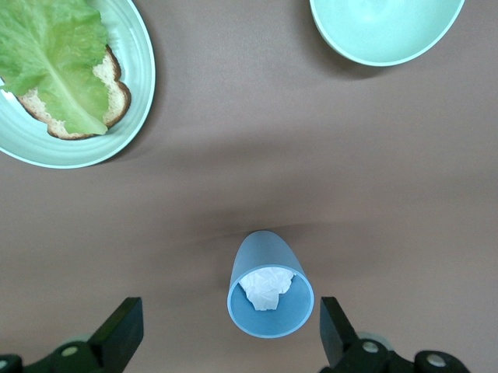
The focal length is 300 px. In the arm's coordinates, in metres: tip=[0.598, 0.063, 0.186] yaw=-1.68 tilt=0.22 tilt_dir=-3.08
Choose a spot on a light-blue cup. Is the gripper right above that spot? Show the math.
Light-blue cup: at (263, 249)
Going straight down, the gripper lands at: (235, 193)
Error right in the picture ≈ 0.026 m
Error up in the picture ≈ -0.039 m
Picture right, in the arm's axes = (cos(yaw), sin(yaw)) = (cos(-1.68), sin(-1.68)) = (-0.109, -0.994)
Picture up, in the arm's axes = (-sin(yaw), cos(yaw)) = (0.994, -0.109)
Move = error right × picture right + error up × picture up = 0.026 × (-0.109, -0.994) + (-0.039) × (0.994, -0.109) = (-0.042, -0.022) m
Goal = tip + move = (0.598, 0.063) + (-0.042, -0.022) = (0.556, 0.041) m
Length of the move = √((-0.042)² + (-0.022)²) = 0.047 m
Lined up (within 0.02 m)? 0.047 ≥ 0.02, so no
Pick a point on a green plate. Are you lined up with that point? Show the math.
Green plate: at (25, 139)
Going straight down, the gripper lands at: (235, 193)
Error right in the picture ≈ -0.215 m
Error up in the picture ≈ 0.070 m
Picture right, in the arm's axes = (cos(yaw), sin(yaw)) = (cos(-1.68), sin(-1.68)) = (-0.109, -0.994)
Picture up, in the arm's axes = (-sin(yaw), cos(yaw)) = (0.994, -0.109)
Move = error right × picture right + error up × picture up = -0.215 × (-0.109, -0.994) + 0.070 × (0.994, -0.109) = (0.093, 0.206) m
Goal = tip + move = (0.598, 0.063) + (0.093, 0.206) = (0.691, 0.269) m
Length of the move = √(0.093² + 0.206²) = 0.226 m
Lined up (within 0.02 m)? 0.226 ≥ 0.02, so no
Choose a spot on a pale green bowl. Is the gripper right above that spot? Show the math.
Pale green bowl: at (376, 33)
Going straight down, the gripper lands at: (235, 193)
Error right in the picture ≈ 0.144 m
Error up in the picture ≈ 0.165 m
Picture right, in the arm's axes = (cos(yaw), sin(yaw)) = (cos(-1.68), sin(-1.68)) = (-0.109, -0.994)
Picture up, in the arm's axes = (-sin(yaw), cos(yaw)) = (0.994, -0.109)
Move = error right × picture right + error up × picture up = 0.144 × (-0.109, -0.994) + 0.165 × (0.994, -0.109) = (0.148, -0.161) m
Goal = tip + move = (0.598, 0.063) + (0.148, -0.161) = (0.746, -0.098) m
Length of the move = √(0.148² + (-0.161)²) = 0.219 m
Lined up (within 0.02 m)? 0.219 ≥ 0.02, so no
